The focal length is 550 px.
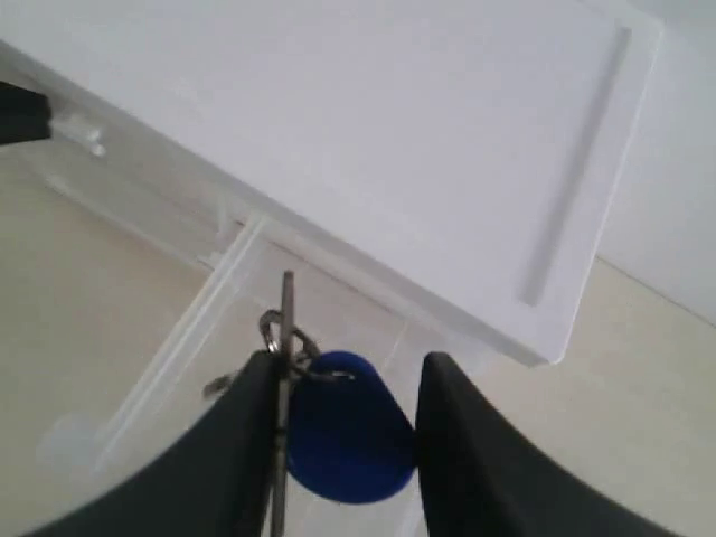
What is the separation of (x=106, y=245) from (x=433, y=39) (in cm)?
31.0

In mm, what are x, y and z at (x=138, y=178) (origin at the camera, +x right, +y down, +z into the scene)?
(-127, -39, 324)

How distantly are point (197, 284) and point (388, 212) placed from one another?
253 millimetres

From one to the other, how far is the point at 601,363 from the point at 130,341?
16.71 inches

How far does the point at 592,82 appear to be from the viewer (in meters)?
0.332

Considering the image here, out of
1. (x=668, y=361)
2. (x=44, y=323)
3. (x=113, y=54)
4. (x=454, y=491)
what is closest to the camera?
(x=454, y=491)

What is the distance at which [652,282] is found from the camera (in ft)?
1.872

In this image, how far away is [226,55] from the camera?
0.909ft

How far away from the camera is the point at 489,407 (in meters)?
0.092

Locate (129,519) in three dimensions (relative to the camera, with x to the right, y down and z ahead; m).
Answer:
(-0.025, 0.030, 0.060)

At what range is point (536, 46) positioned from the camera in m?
0.333

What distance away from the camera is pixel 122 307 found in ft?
1.453

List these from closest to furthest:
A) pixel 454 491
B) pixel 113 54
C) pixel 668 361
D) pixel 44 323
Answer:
1. pixel 454 491
2. pixel 113 54
3. pixel 44 323
4. pixel 668 361

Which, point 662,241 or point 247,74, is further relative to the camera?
point 662,241

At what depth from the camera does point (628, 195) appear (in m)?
0.494

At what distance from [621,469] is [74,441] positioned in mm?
452

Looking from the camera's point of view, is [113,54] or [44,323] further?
[44,323]

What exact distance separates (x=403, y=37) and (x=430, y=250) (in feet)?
0.421

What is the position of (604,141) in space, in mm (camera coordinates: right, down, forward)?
(141, -59, 315)

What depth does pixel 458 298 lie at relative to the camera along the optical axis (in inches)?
10.10

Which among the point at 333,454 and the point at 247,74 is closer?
the point at 333,454

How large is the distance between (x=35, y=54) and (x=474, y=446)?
0.254 m

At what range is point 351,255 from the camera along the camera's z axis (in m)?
0.261
